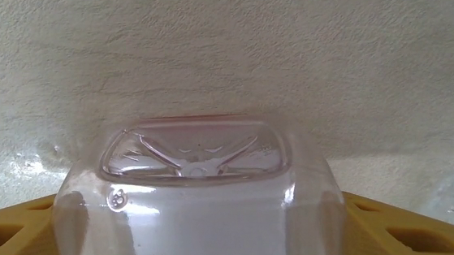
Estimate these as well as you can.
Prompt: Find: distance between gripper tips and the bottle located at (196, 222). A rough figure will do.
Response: ~2 cm

